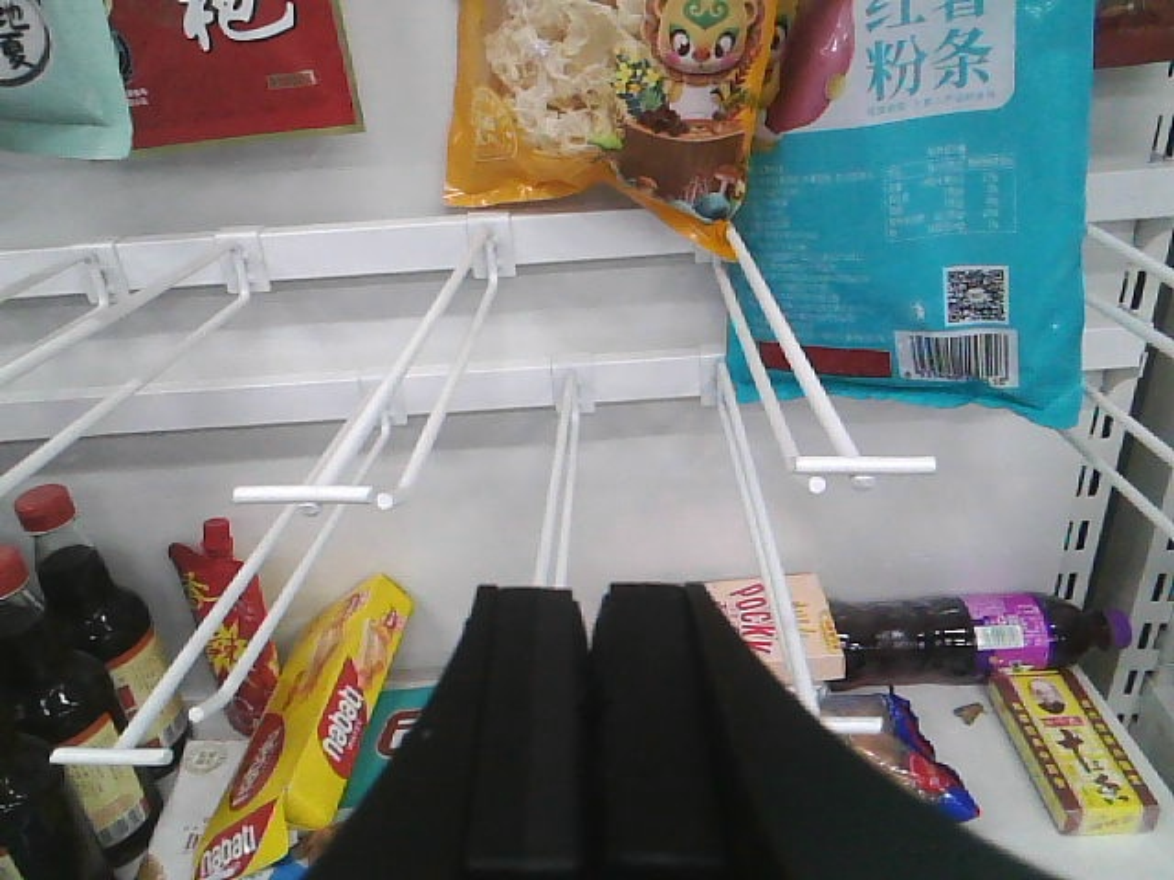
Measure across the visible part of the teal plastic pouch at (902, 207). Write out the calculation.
True size ≈ 15.7 cm
Endpoints: (746, 202), (1083, 213)
Apparent size = √((1083 - 746)² + (213 - 202)²) = 337 px
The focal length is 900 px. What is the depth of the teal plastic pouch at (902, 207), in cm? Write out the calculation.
Distance = focal length · true size / apparent size = 900 · 15.7 / 337 = 41.9 cm
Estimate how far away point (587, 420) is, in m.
0.624
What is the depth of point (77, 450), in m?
0.622
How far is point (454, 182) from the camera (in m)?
0.524
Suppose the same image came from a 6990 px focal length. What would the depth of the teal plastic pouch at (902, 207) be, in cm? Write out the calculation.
Distance = focal length · true size / apparent size = 6990 · 15.7 / 337 = 325.6 cm
